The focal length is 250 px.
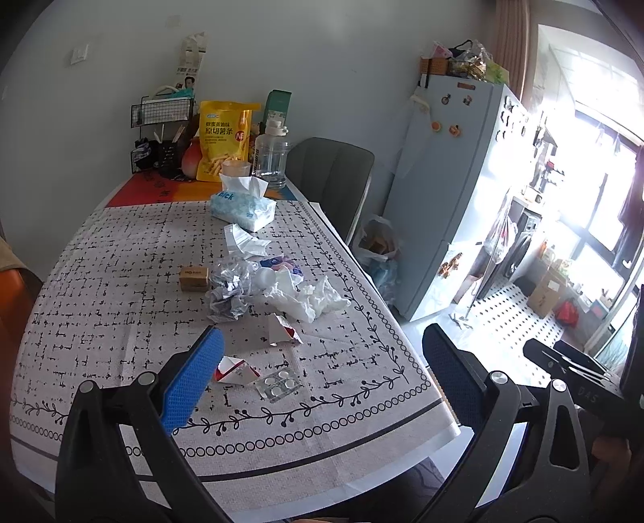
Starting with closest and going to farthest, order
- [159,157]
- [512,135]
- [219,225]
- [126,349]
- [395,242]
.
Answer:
[126,349] → [219,225] → [159,157] → [512,135] → [395,242]

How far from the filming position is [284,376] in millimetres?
254

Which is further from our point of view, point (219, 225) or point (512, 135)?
point (512, 135)

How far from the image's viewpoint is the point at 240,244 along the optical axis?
1.563 feet

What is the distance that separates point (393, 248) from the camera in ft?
4.628

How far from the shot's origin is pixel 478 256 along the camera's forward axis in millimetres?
1497

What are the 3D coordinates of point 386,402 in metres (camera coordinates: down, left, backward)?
(0.182, -0.081, -0.265)

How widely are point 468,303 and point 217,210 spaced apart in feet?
6.065

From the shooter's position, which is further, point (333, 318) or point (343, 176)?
point (343, 176)

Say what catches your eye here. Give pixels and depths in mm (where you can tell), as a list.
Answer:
- pill blister [278,386]: 240 mm
- small brown box [194,278]: 338 mm
- patterned tablecloth [121,282]: 320 mm
- white paper [244,241]
- tissue pack [244,205]: 527 mm

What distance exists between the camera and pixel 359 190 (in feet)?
3.024

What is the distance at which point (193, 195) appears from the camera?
643 millimetres

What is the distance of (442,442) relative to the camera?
0.219m

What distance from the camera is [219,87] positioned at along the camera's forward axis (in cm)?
79.6

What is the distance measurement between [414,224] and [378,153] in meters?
0.447

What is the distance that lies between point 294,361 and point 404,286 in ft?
4.046

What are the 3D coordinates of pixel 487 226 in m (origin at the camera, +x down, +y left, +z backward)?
(-0.187, -0.980, -1.215)

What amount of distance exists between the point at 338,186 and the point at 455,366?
99.3 cm
